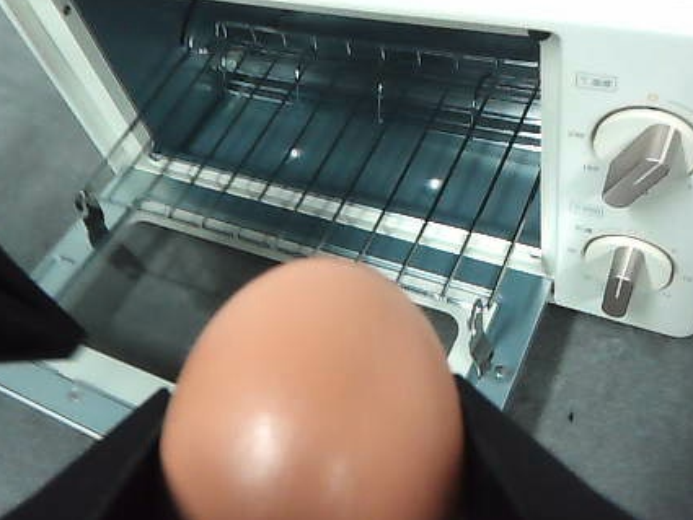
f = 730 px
Which is the far one, the egg located at (310, 432) or the spot at (369, 100)? The spot at (369, 100)
The spot at (607, 4) nearer to the lens than the spot at (499, 326)? True or false? True
How far is it from the spot at (369, 100) over to the egg located at (310, 432)? Approx. 43.2 cm
Which would the camera see as farther away: the spot at (452, 105) or the spot at (547, 343)? The spot at (452, 105)
